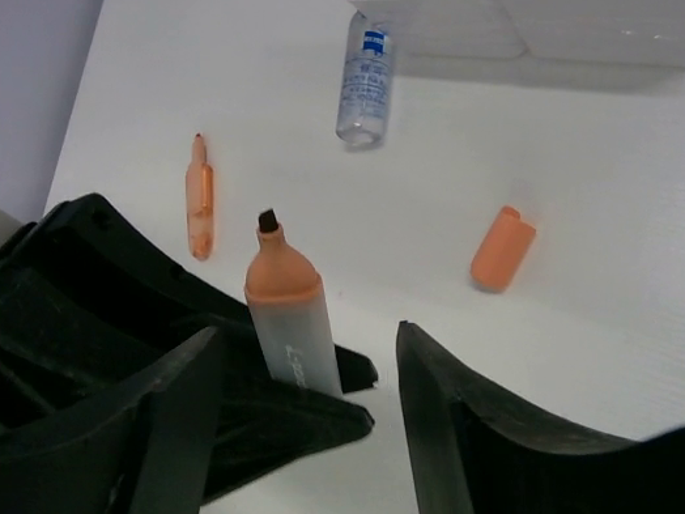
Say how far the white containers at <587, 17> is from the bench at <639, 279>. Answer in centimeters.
12.7cm
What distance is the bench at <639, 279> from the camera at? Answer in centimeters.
25.6cm
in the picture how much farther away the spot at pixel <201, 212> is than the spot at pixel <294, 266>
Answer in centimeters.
29.1cm
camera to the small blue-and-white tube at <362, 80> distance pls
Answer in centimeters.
34.2cm
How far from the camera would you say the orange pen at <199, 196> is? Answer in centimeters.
44.3cm
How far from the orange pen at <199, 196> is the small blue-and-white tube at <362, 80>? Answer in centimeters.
18.2cm
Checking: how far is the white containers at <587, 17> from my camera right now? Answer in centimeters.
24.4cm
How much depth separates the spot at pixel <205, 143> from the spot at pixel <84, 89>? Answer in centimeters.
15.5cm
